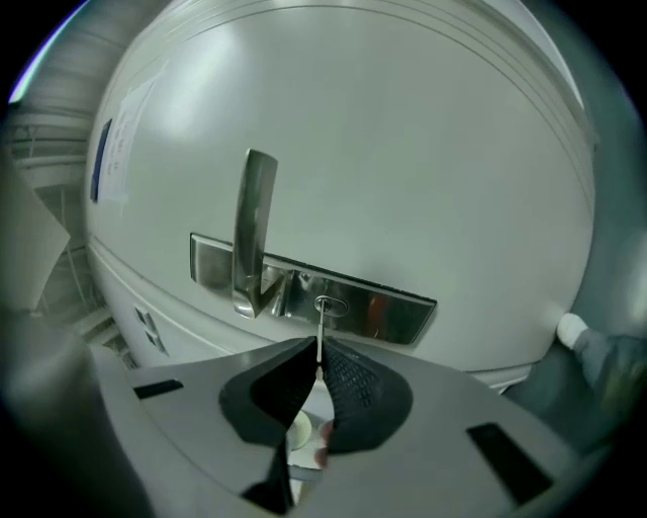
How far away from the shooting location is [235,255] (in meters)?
0.095

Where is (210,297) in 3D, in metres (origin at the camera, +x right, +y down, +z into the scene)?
(-0.165, 0.053, 0.191)

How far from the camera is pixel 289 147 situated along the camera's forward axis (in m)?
0.130

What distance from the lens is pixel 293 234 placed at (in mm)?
154

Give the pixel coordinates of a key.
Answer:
[319,331]

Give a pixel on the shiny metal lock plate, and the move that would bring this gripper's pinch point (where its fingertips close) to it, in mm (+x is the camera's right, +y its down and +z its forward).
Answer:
(389, 312), offset (82, 5, 55)

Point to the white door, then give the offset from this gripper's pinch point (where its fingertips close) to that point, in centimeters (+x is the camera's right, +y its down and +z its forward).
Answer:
(384,141), offset (6.7, -17.0, 1.4)

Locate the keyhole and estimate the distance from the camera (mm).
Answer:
[325, 303], 163 mm

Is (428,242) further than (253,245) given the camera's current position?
Yes

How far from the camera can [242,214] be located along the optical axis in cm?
8.8

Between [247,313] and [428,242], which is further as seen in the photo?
[428,242]

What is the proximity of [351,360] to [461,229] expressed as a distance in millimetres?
176

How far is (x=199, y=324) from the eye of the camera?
0.226 m

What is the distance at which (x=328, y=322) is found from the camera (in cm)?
17.1

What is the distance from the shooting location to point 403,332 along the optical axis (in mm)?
169

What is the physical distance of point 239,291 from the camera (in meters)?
0.106

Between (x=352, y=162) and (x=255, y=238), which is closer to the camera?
(x=255, y=238)

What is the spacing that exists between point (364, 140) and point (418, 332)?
0.754ft

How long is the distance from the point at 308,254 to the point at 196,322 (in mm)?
260

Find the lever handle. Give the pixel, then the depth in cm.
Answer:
(253, 225), 9.4 cm

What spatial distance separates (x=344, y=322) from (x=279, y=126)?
22.5 cm

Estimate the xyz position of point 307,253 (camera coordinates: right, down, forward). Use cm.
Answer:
(-1.6, -0.8, 15.9)
